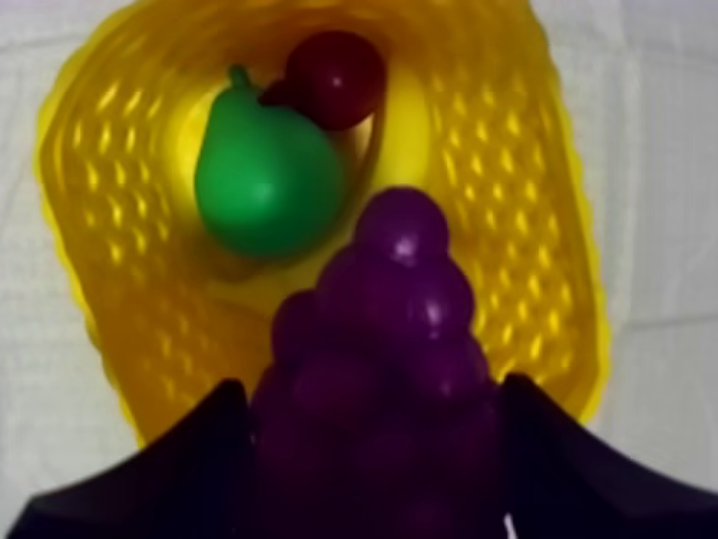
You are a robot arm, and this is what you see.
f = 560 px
Distance (the pear located at (264, 179), the basket located at (551, 215)) (centimeters) ... 11.5
the basket located at (551, 215) camera depth (centimeters) ... 21.4
farther from camera (the point at (370, 149) vs the point at (682, 78)) ... point at (682, 78)
farther object (the point at (91, 95) | the pear located at (264, 179)) ... pear located at (264, 179)
nearer to lens (the point at (638, 119) / the point at (585, 323)) ... point at (585, 323)
the point at (327, 40) z-depth (centimeters) ... 22.5
the point at (520, 96) depth (centimeters) ... 20.4
the point at (638, 119)–the point at (520, 96) distance (centimeters) ... 13.6
